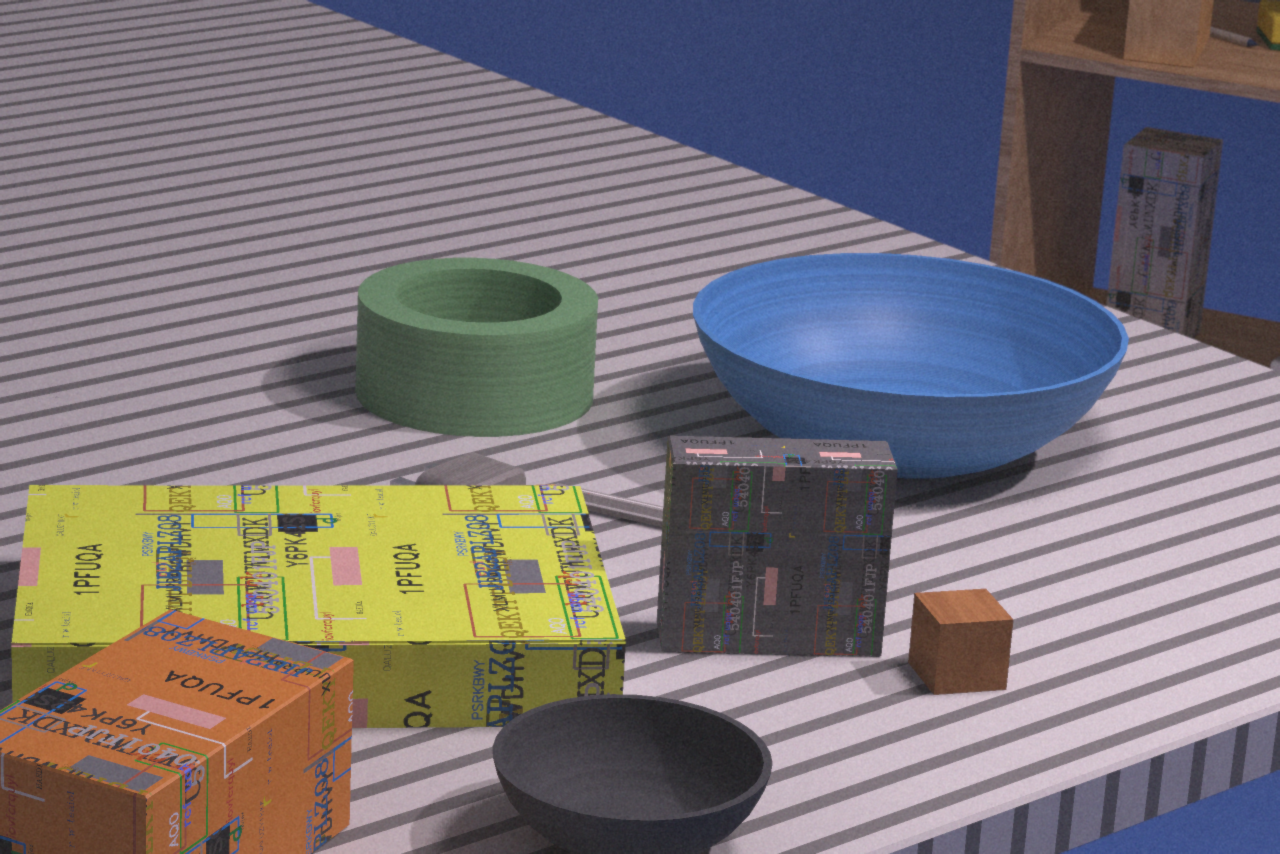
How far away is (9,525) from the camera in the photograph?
4.474ft

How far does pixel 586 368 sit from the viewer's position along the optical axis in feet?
4.954

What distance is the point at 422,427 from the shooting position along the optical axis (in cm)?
148.8

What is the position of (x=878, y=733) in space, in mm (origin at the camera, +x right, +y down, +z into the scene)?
(87, 112, 1225)

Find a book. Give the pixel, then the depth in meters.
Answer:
[338, 581], 1.244 meters

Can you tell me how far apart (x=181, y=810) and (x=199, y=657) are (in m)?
0.086

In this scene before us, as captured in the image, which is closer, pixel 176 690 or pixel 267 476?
pixel 176 690

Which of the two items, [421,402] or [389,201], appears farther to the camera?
[389,201]

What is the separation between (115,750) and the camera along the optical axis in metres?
1.041

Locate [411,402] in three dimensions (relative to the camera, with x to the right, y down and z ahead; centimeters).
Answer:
(-10.2, -1.1, 148.6)

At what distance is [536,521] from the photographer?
1.308 meters

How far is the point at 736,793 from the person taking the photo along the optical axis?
1141 millimetres

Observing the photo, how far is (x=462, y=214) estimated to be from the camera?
1793 millimetres

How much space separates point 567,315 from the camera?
1498mm

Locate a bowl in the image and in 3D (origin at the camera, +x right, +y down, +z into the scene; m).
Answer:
[911, 351], at (0.127, -0.035, 1.563)

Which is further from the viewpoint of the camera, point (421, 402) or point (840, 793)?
point (421, 402)

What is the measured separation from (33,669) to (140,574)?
72 millimetres

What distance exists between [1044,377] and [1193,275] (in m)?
1.677

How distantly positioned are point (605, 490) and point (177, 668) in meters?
0.366
